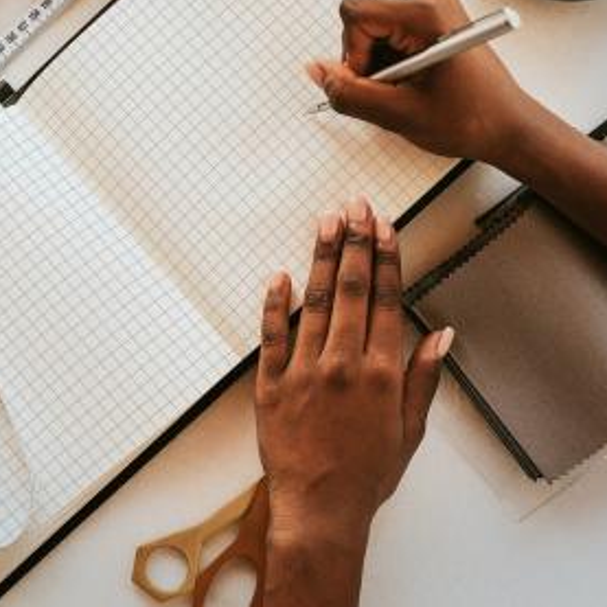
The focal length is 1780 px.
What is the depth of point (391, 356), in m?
1.128
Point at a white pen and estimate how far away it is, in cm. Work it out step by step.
Location: (445, 47)
Endpoints: (310, 112), (518, 14)
Apparent size = sqrt((518 - 310)^2 + (112 - 14)^2) = 230 px
Real size ≈ 12.7 cm
Distance from the camera = focal length * real size / apparent size = 1780 * 12.7 / 230 = 98.3 cm
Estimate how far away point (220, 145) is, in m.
1.142
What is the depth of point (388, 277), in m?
1.127
